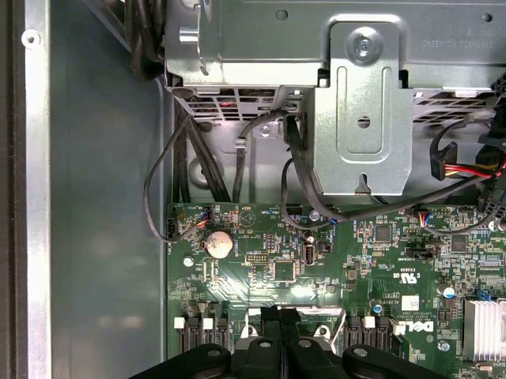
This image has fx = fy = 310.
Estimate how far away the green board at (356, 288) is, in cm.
23.6
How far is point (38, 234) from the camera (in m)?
0.087
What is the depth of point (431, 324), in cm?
23.6
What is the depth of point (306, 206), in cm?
23.5
